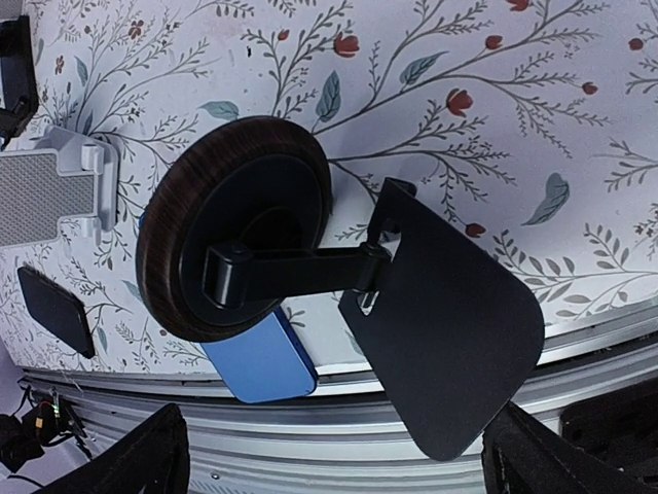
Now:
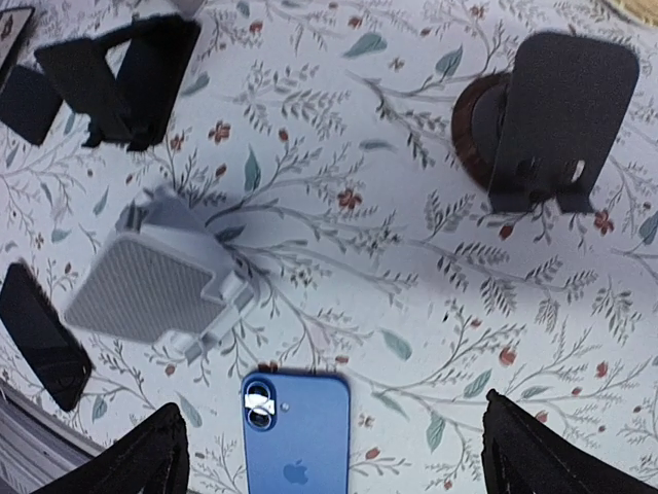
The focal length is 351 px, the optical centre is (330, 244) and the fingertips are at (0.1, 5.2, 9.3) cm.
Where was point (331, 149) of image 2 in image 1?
[113, 10]
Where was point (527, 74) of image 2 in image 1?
out of view
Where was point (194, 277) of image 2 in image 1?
[40, 161]
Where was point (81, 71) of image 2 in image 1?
out of view
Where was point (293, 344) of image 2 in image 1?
[153, 171]
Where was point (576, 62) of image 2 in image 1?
out of view
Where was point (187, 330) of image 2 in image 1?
[75, 211]
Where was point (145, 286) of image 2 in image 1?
[10, 190]
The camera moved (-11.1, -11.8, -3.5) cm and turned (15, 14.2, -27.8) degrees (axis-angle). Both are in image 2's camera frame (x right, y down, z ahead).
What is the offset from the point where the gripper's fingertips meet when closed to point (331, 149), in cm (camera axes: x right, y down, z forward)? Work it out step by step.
Same point in image 1: (113, 10)
Lens distortion: too large to triangulate
Depth ≈ 22.0 cm
Right of the camera ≈ 0.1 cm
Down from the camera ≈ -6.1 cm
From the fingertips = (right, down, depth) − fingertips = (0.1, -6.1, 22.0) − (0.1, 5.2, 9.3) = (0.0, -11.3, 12.7) cm
Is that point where the fingertips would close? no
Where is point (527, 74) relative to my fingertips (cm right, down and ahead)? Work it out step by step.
Same point in image 1: out of view, so can't triangulate
Depth ≈ 11.5 cm
Right of the camera ≈ 8.0 cm
Down from the camera ≈ -6.9 cm
From the fingertips = (right, down, depth) − fingertips = (8.0, -6.9, 11.5) − (0.1, 5.2, 9.3) = (7.9, -12.1, 2.2) cm
Is that point where the fingertips would close? no
